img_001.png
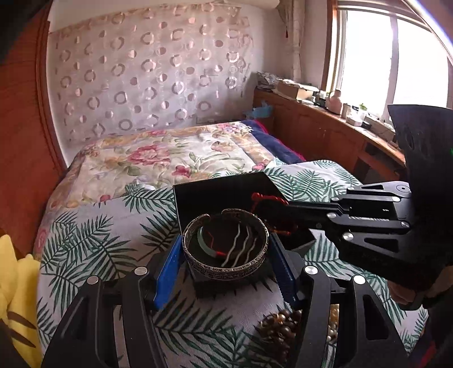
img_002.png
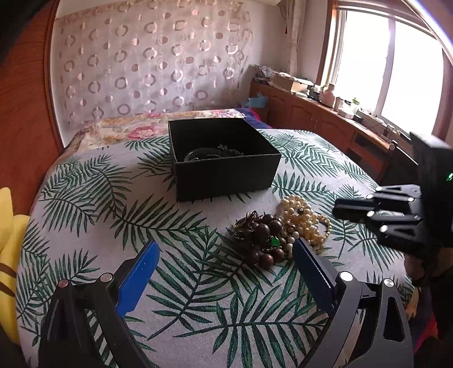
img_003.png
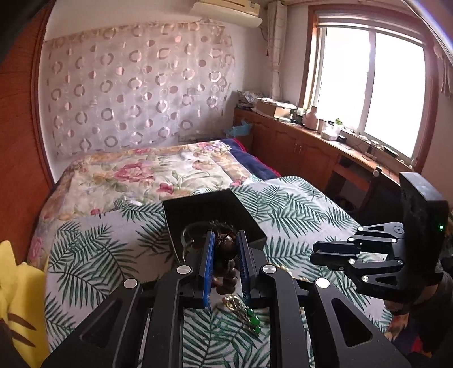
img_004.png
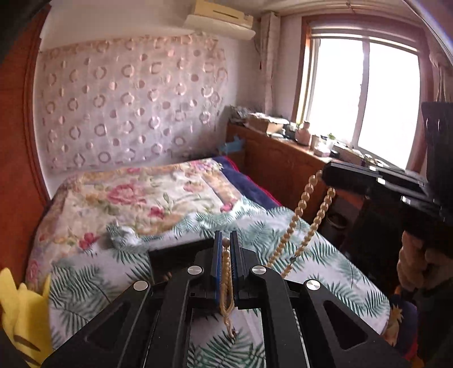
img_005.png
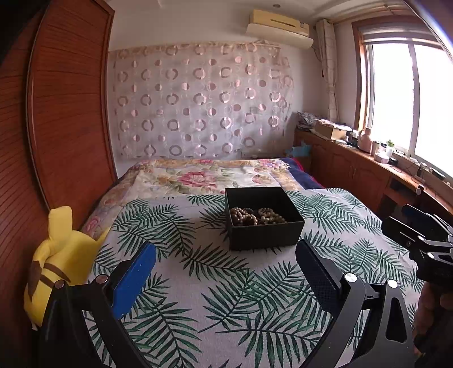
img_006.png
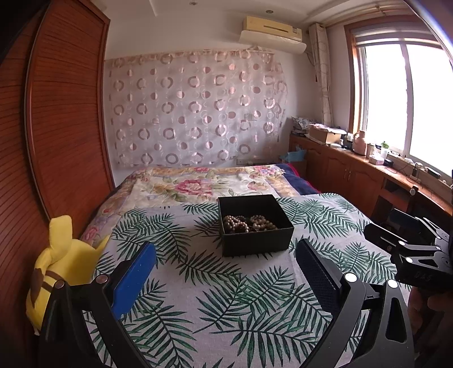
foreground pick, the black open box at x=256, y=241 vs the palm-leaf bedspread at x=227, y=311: the palm-leaf bedspread
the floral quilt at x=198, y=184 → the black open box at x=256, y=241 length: 40.4in
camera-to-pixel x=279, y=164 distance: 63.2in
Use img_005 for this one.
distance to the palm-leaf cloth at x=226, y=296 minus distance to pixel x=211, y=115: -67.7in
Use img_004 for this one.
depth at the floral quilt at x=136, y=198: 37.1in
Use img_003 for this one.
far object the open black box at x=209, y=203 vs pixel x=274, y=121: pixel x=274, y=121
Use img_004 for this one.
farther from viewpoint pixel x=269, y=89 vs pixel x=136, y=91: pixel x=269, y=89
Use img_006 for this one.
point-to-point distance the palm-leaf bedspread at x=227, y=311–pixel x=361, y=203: 59.4in
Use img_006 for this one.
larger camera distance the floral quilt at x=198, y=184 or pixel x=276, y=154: pixel x=276, y=154
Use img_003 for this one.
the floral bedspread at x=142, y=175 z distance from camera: 37.6in
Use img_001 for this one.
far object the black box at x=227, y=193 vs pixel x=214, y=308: the black box at x=227, y=193
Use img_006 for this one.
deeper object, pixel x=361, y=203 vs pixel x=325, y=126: pixel x=325, y=126
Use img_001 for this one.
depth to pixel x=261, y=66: 68.2in
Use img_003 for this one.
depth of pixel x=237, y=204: 11.8in
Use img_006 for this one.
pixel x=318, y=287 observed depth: 2.9in
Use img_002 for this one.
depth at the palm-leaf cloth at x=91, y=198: 7.3in
